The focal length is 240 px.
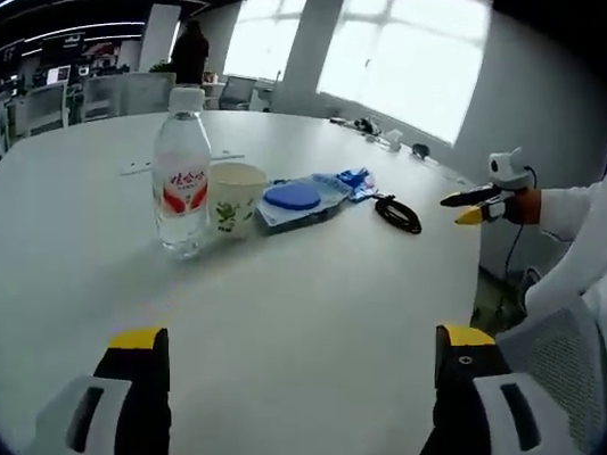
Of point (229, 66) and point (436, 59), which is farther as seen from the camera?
point (229, 66)

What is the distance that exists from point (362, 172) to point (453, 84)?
2.07 m

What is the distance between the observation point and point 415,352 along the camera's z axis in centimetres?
21.7

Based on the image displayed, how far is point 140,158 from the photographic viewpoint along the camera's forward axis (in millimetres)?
415

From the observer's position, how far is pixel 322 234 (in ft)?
1.18

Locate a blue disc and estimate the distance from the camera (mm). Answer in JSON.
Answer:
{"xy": [297, 197], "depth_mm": 404}

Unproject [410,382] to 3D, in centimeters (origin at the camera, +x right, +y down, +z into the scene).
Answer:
(10.6, 15.4, 18.3)

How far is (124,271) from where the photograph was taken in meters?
0.20

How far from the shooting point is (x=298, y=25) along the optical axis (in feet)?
8.01

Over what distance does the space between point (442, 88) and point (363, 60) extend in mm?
944

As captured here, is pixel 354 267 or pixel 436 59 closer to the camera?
pixel 354 267

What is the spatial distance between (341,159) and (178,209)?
61.8cm

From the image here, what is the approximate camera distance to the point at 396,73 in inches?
77.89

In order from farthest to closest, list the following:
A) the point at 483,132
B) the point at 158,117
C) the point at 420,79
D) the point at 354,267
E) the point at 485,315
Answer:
the point at 420,79 → the point at 483,132 → the point at 485,315 → the point at 158,117 → the point at 354,267

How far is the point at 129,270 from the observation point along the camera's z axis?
0.671 ft

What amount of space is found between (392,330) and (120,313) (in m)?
0.28

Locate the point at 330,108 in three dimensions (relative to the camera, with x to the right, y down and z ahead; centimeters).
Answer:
(32.7, -141.6, 259.9)

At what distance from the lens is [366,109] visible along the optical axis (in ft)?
7.65
